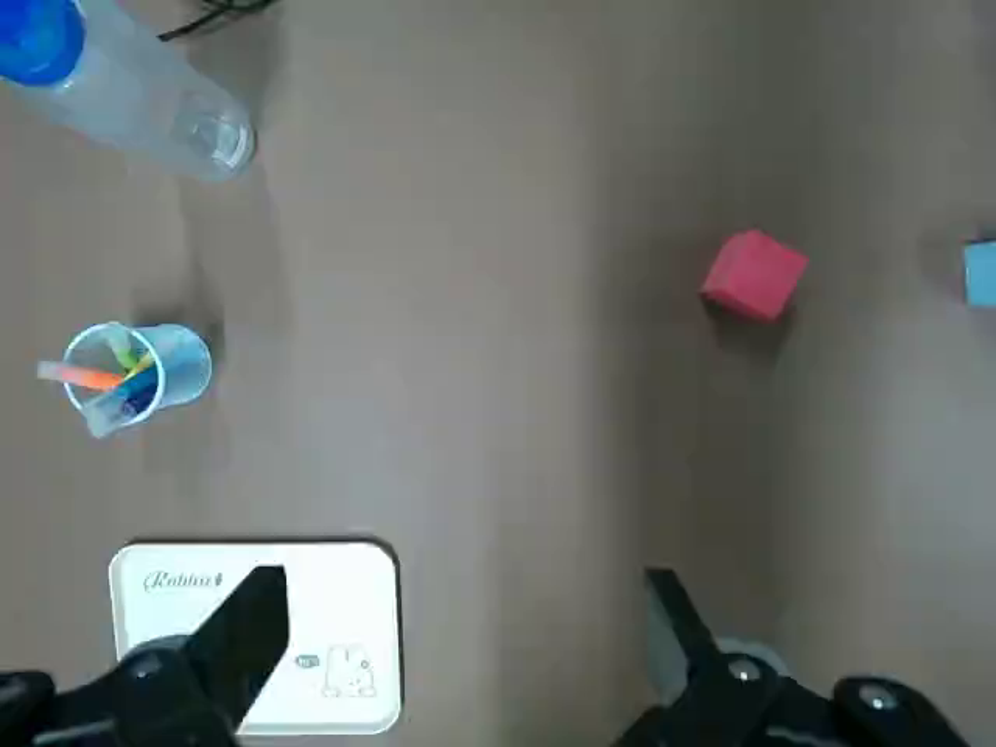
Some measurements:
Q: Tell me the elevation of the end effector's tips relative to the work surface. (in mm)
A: The tips are 465 millimeters up.
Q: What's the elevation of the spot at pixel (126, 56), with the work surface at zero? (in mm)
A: It's 194 millimeters up.
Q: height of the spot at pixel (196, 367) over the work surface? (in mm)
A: It's 29 millimeters up.
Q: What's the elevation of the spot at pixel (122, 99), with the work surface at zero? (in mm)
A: Its height is 188 millimeters.
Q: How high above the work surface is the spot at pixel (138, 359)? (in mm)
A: Its height is 58 millimeters.
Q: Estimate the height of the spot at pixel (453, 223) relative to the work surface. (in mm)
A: Its height is 0 millimeters.
